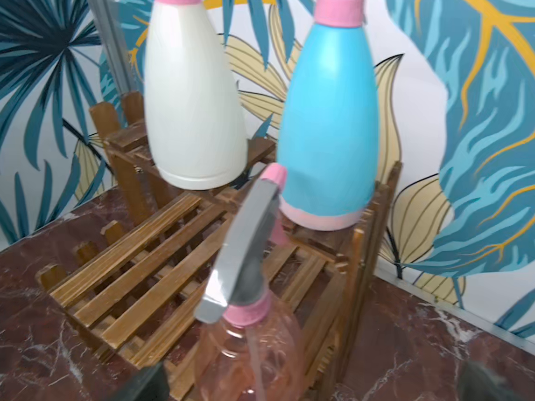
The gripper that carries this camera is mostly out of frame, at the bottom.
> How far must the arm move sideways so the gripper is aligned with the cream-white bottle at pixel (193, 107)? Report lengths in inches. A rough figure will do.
Left 4 in
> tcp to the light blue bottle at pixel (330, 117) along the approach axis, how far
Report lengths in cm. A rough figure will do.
14 cm
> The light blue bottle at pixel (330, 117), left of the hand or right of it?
Right
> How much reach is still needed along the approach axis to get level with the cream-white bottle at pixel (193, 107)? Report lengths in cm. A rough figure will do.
18 cm
